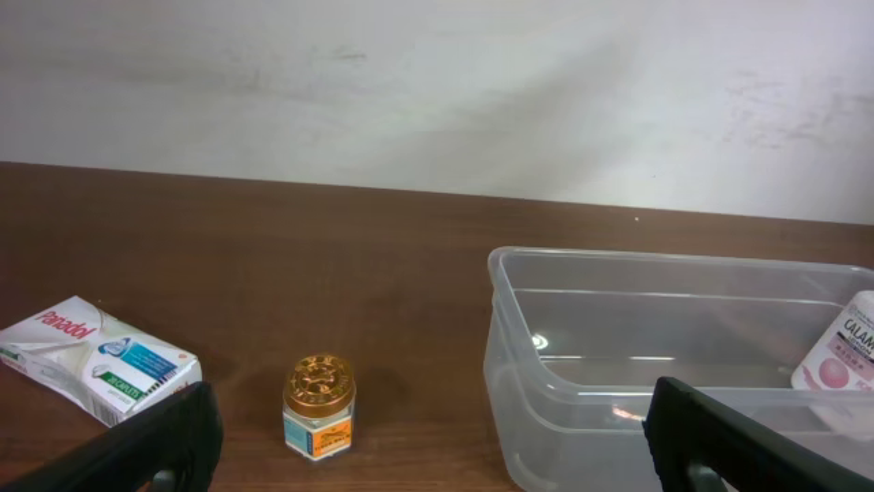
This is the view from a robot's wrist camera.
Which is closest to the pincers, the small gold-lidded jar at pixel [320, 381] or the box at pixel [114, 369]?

small gold-lidded jar

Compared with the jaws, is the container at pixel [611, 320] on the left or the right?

right

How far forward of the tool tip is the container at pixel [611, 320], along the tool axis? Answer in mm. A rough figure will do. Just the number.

217

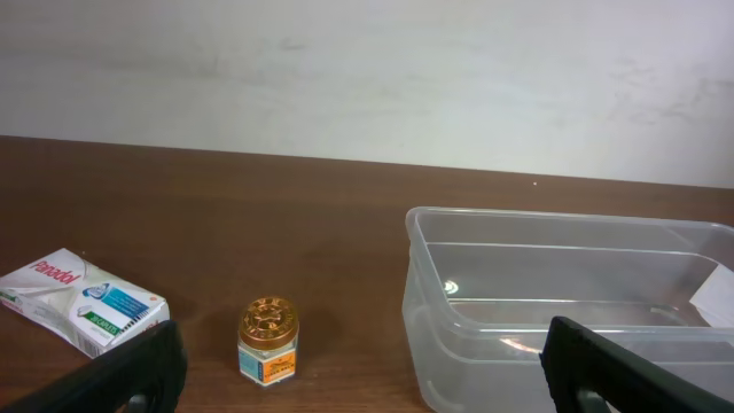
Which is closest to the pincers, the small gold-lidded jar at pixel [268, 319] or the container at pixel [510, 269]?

small gold-lidded jar

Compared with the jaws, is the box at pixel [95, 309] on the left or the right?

left

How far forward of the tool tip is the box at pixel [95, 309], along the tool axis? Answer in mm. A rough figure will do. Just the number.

129

